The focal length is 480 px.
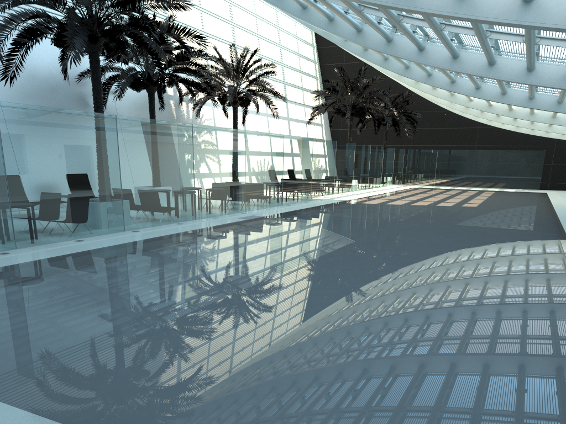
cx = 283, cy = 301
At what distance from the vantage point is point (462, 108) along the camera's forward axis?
2936 centimetres

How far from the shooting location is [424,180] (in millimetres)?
36395

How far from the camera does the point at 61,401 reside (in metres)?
3.63

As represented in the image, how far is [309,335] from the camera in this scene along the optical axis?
5.10m

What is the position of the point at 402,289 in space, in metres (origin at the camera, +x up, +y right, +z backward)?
(0.18, 1.74, -7.03)

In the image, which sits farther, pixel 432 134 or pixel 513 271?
pixel 432 134

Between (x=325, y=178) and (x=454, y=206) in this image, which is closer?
(x=454, y=206)

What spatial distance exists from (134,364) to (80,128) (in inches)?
305

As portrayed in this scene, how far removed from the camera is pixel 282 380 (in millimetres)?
4044

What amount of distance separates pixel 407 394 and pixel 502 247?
8066mm

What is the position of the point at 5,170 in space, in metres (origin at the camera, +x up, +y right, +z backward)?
(2.40, -5.08, -8.81)

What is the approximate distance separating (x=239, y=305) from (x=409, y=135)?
31712 millimetres

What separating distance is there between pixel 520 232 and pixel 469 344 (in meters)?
9.69

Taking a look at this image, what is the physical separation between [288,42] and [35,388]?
117ft

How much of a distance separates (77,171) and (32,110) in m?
1.43

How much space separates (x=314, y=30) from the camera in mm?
20309

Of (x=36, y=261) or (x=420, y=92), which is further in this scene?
(x=420, y=92)

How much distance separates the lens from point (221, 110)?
2606 centimetres

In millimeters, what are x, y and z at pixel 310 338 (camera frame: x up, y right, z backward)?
(-386, 290, -5004)

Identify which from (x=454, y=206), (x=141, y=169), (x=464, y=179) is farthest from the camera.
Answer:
(x=464, y=179)

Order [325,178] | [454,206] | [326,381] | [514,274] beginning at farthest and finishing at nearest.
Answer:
[325,178], [454,206], [514,274], [326,381]

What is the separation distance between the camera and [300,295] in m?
6.59

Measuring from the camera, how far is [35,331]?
5064 mm
